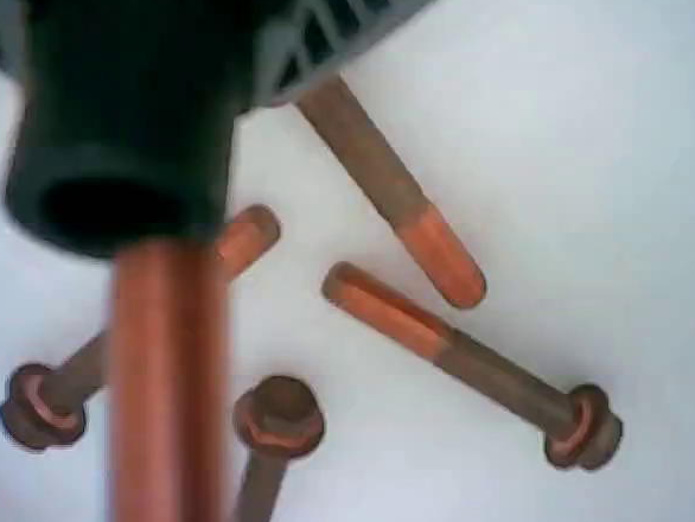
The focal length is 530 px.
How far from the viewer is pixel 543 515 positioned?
0.186 meters

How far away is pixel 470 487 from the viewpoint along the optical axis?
19.0 cm

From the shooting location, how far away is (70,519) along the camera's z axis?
18.5cm

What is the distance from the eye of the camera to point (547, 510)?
187mm

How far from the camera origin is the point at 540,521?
0.609 ft

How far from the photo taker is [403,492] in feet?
0.620

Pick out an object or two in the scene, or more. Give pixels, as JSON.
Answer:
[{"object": "sleeve", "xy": [112, 132]}]

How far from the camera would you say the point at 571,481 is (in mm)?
191

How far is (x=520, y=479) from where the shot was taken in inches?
7.52
